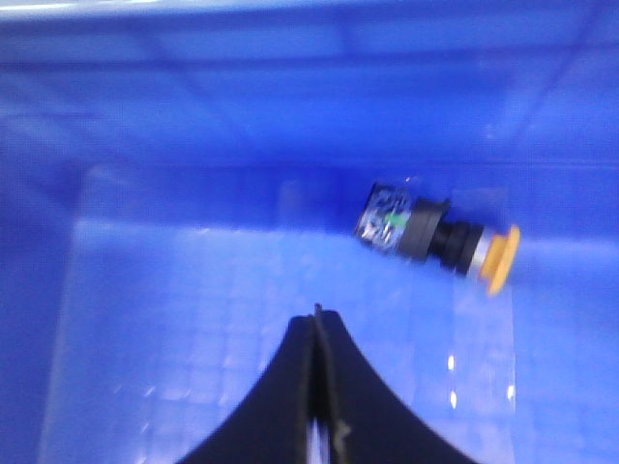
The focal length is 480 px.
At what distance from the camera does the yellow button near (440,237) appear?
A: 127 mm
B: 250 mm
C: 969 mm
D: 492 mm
B: 250 mm
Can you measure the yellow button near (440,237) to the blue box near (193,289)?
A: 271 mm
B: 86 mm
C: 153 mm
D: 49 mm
C: 153 mm
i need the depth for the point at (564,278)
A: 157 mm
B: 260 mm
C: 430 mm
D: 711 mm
B: 260 mm
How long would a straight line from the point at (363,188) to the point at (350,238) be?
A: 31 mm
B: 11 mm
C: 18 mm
A: 31 mm
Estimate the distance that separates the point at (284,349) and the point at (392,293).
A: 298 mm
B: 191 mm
B: 191 mm
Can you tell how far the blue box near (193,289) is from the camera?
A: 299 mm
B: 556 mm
A: 299 mm
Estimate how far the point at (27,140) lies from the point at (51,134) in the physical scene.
14 mm.
